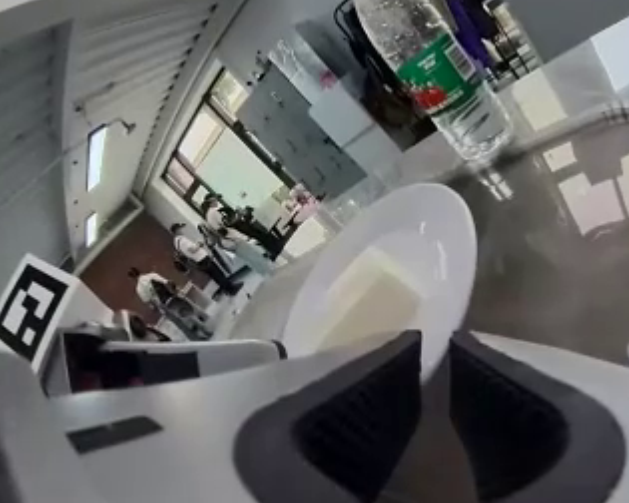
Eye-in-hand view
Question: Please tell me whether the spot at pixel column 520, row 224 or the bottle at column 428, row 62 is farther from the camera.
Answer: the bottle at column 428, row 62

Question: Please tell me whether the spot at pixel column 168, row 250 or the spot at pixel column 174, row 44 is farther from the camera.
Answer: the spot at pixel column 168, row 250

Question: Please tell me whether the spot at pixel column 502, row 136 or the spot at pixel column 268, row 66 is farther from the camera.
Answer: the spot at pixel column 268, row 66

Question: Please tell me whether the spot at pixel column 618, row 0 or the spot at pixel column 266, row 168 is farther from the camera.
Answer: the spot at pixel column 266, row 168

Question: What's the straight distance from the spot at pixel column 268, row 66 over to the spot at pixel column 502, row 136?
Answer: approx. 306 centimetres

